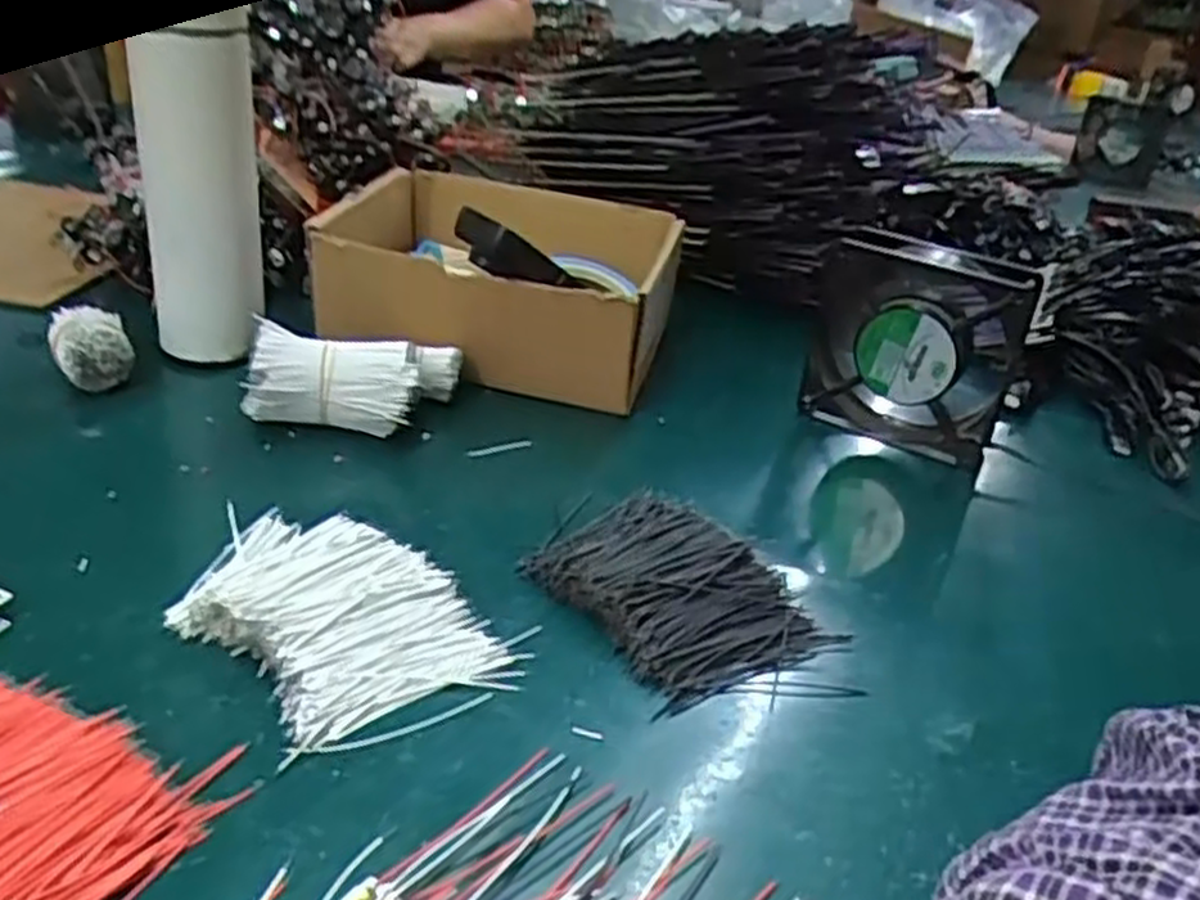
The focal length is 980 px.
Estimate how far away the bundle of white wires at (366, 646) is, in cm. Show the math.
Opposite edges: (163, 621), (526, 659)
True size ≈ 15.7 cm
Size in the image = √((526 − 163)² + (659 − 621)²) = 365 px
Distance = focal length × true size ÷ size in the image = 980 × 15.7 ÷ 365 = 42.2 cm
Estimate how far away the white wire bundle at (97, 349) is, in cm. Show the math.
Opposite edges: (49, 349), (134, 349)
True size ≈ 5.2 cm
Size in the image = 134 − 49 = 85 px
Distance = focal length × true size ÷ size in the image = 980 × 5.2 ÷ 85 = 60.0 cm
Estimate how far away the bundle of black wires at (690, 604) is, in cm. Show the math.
Opposite edges: (643, 491), (841, 696)
True size ≈ 13.4 cm
Size in the image = √((841 − 643)² + (696 − 491)²) = 285 px
Distance = focal length × true size ÷ size in the image = 980 × 13.4 ÷ 285 = 46.1 cm
